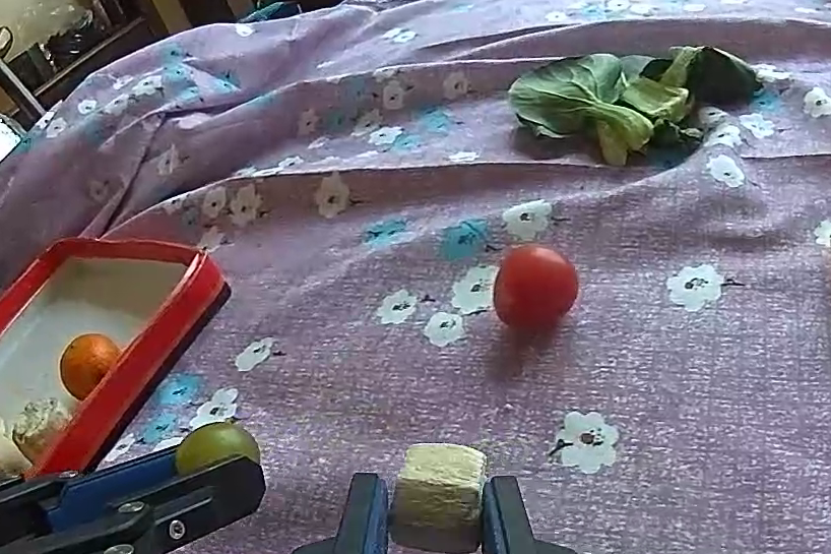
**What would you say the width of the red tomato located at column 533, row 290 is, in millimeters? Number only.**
31

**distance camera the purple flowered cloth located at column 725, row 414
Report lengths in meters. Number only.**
0.189

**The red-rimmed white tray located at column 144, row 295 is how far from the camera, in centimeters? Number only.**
35.7

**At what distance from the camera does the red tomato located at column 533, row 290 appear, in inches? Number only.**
9.0

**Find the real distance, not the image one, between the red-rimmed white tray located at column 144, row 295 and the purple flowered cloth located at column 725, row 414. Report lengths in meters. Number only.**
0.323

